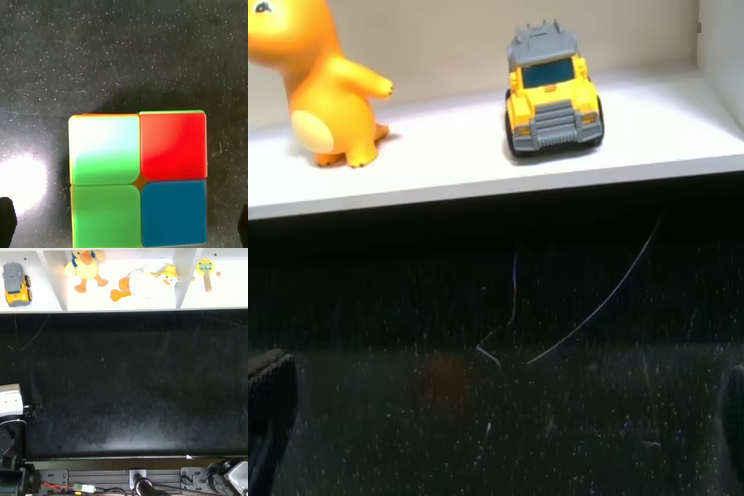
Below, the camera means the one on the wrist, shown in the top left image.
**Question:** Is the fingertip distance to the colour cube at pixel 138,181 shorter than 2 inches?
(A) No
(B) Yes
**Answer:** (B) Yes

